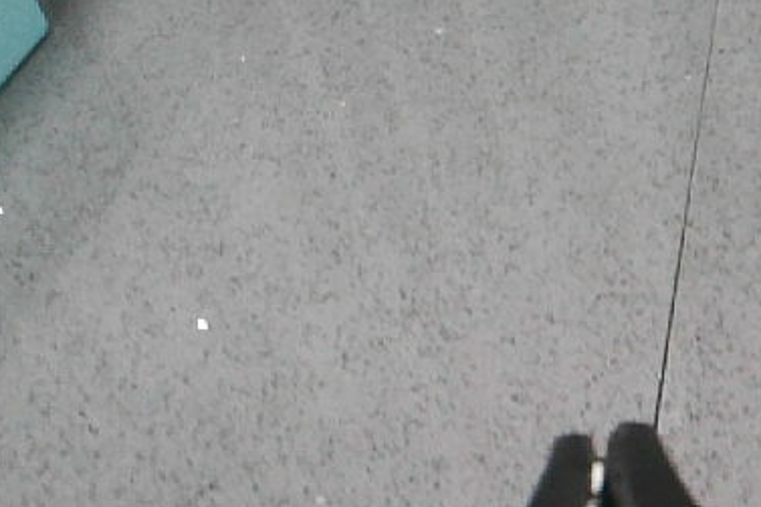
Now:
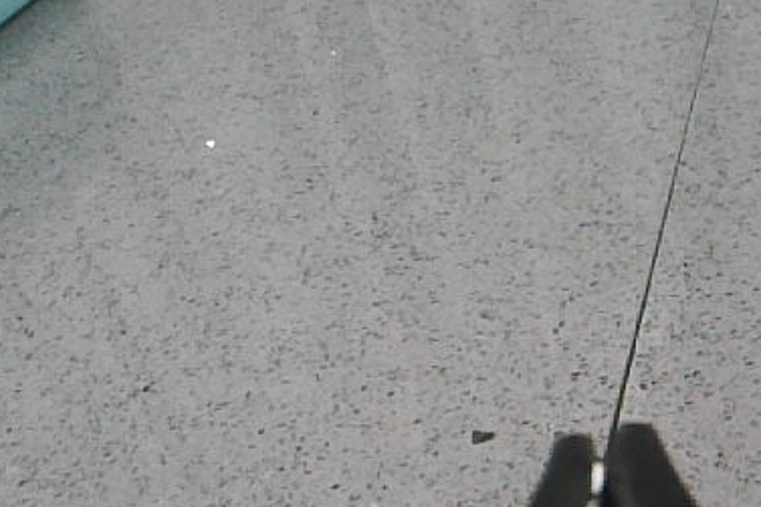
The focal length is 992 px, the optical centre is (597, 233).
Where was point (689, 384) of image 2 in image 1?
[709, 469]
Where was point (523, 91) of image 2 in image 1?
[531, 145]
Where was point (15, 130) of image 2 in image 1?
[42, 203]
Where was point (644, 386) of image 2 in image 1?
hidden
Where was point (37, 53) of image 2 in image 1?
[49, 110]
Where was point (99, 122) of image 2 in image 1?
[124, 191]
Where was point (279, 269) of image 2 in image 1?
[319, 355]
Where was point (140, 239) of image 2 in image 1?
[183, 325]
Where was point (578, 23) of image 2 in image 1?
[578, 61]
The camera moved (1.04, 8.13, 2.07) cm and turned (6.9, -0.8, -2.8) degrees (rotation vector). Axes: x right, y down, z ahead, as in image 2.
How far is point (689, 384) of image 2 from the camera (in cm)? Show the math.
Same point in image 1: (709, 469)
Lens distortion: small
Corrected for the turn = (709, 469) rotated by (-6.9, 0.8, 2.8) degrees = (712, 606)
Shift in y = 606 - 384 = 222 px
Pixels from centre = 606 - 233 = 373 px
Depth = (focal length · move down - pixels from centre · move ahead) / shift = (992 · 8.13 - 373 · 2.07) / 222 = (8064.96 - 772.11) / 222 = 7292.85 / 222 = 32.9 cm
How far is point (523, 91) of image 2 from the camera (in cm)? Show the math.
Same point in image 1: (531, 145)
Lens distortion: small
Corrected for the turn = (531, 145) rotated by (-6.9, 0.8, 2.8) degrees = (547, 262)
Shift in y = 262 - 91 = 171 px
Pixels from centre = 262 - 233 = 29 px
Depth = (focal length · move down - pixels from centre · move ahead) / shift = (992 · 8.13 - 29 · 2.07) / 171 = (8064.96 - 60.03) / 171 = 8004.93 / 171 = 46.8 cm
